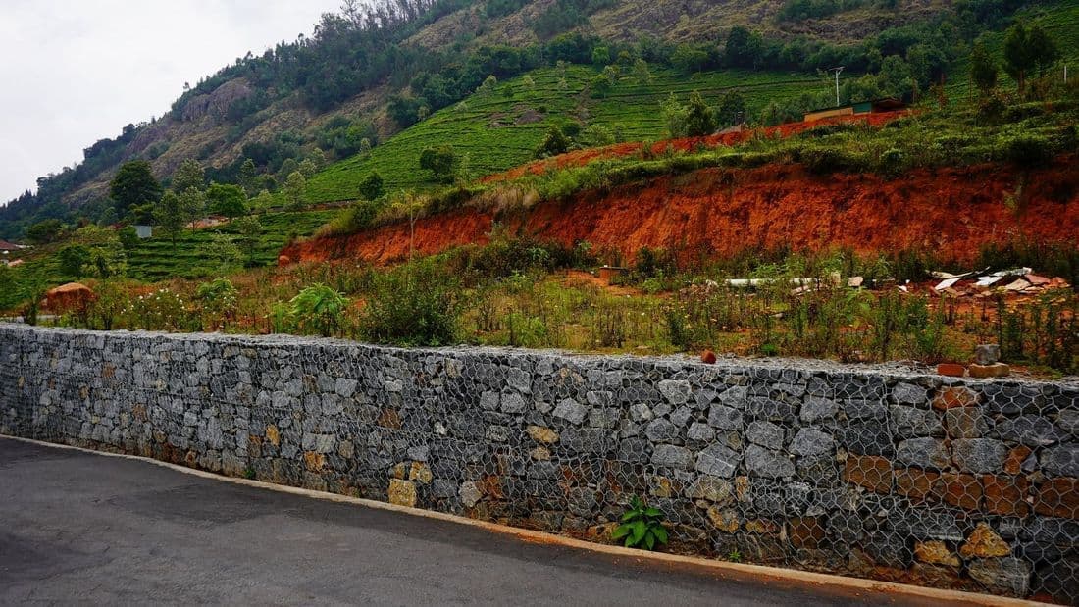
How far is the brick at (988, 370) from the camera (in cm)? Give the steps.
Endpoints: (967, 371), (1010, 369)
Actual span: about 32.0 cm
Span in pixels = sqrt((1010 - 967)^2 + (371 - 369)^2) = 43 px
Focal length: about 660 px
Depth = focal length * actual span / span in pixels = 660 * 32.0 / 43 = 491.2 cm
